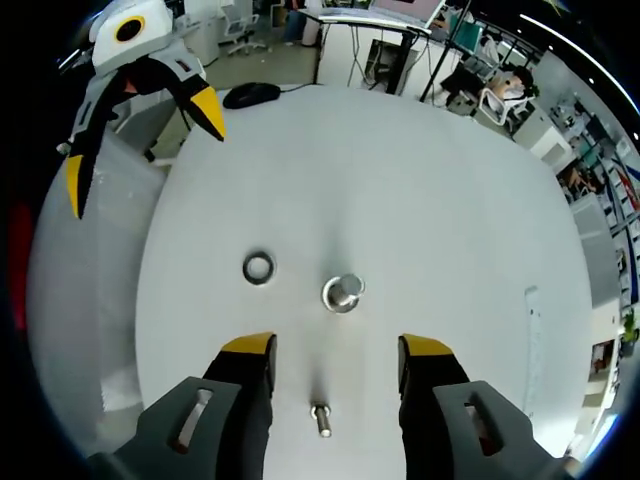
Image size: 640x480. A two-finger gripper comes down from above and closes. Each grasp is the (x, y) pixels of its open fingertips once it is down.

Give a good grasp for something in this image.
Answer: [[322, 282], [365, 304]]

